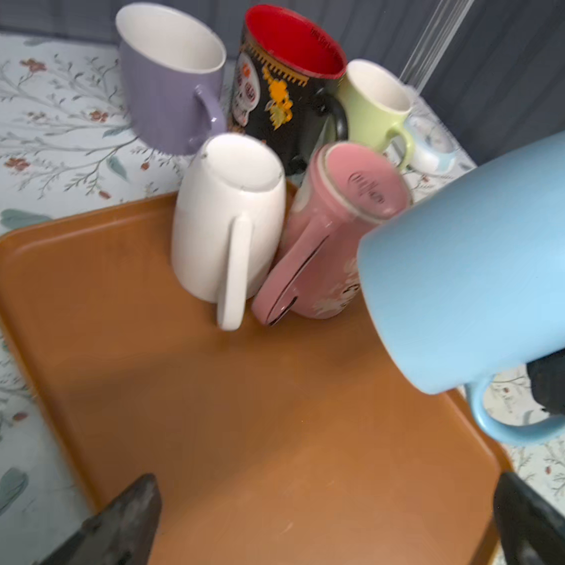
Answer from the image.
Suppose a bug flipped the camera feed horizontally. Would the pink mug @ (354, 192) then show up to the left or right of the white mug @ (231, 203)?
Left

To swap the pink mug @ (354, 192) and the white mug @ (231, 203), which way should someone at the camera slide the white mug @ (231, 203), left or right?
Right

